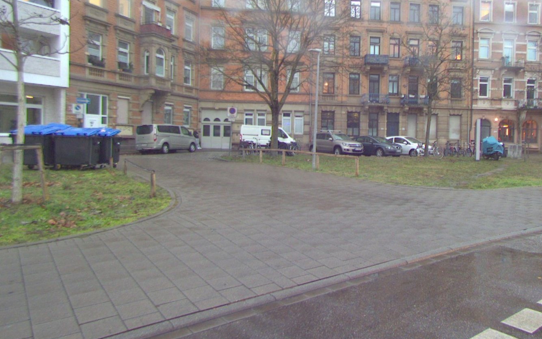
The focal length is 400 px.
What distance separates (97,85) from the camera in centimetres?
2777

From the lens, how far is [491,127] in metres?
38.2

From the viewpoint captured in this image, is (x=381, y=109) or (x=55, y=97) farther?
(x=381, y=109)

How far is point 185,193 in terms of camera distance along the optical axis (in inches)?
390

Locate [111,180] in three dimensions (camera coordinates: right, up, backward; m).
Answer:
(-4.39, -0.27, -11.78)

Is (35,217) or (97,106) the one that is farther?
(97,106)

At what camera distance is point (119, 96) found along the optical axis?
2957cm

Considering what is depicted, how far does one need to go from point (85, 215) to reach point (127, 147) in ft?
79.9

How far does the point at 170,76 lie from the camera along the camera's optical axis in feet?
105

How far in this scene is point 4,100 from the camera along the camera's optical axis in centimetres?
2863

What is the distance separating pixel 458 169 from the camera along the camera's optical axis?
54.5ft

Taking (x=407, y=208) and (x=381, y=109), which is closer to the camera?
(x=407, y=208)

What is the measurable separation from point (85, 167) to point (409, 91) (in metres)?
30.5

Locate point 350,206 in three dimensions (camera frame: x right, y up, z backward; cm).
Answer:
(162, -72, -806)

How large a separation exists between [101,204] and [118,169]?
790 cm

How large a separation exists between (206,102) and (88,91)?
1170cm

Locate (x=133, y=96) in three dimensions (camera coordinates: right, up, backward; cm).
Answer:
(-1000, 521, -3060)

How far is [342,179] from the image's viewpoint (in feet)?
40.1

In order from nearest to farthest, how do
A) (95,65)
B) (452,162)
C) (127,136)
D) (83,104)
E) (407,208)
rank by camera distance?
1. (407,208)
2. (452,162)
3. (83,104)
4. (95,65)
5. (127,136)

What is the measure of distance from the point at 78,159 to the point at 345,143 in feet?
49.1

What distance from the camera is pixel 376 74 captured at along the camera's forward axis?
37.6 m

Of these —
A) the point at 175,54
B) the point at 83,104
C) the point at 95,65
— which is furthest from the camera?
the point at 175,54

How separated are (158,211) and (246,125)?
26475 mm
